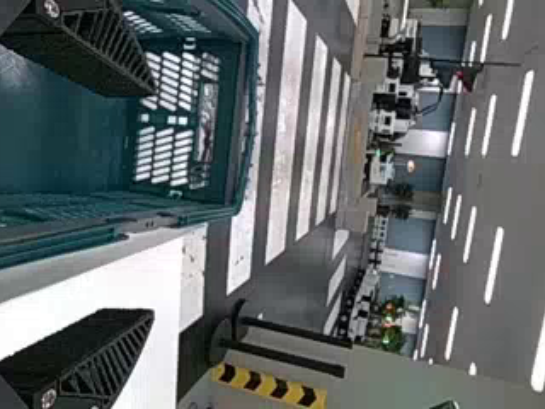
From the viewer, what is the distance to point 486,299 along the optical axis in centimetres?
588.0

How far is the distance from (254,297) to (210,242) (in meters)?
1.089

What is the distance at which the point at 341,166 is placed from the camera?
6.461 meters

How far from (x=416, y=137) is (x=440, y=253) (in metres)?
4.723

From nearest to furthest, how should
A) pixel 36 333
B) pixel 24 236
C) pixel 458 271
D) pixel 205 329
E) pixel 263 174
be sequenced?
pixel 24 236
pixel 36 333
pixel 205 329
pixel 263 174
pixel 458 271

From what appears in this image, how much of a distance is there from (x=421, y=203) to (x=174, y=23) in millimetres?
15074

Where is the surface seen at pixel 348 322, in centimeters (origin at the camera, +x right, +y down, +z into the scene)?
(190.0, 295.5, 912.0)

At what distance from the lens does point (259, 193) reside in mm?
2975

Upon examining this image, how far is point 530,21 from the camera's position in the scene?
18.618ft

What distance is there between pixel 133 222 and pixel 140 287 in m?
0.297

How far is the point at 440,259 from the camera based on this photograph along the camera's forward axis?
457.85 inches

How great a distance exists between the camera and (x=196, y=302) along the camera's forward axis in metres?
2.251

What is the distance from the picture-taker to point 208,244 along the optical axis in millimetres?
2289

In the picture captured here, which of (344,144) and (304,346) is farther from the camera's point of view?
(344,144)

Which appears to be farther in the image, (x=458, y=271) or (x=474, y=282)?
(x=458, y=271)

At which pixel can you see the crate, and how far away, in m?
(60, 128), 0.373 m

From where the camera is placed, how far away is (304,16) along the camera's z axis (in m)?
3.364

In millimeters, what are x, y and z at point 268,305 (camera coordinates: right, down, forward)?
(-35, 984, 3599)
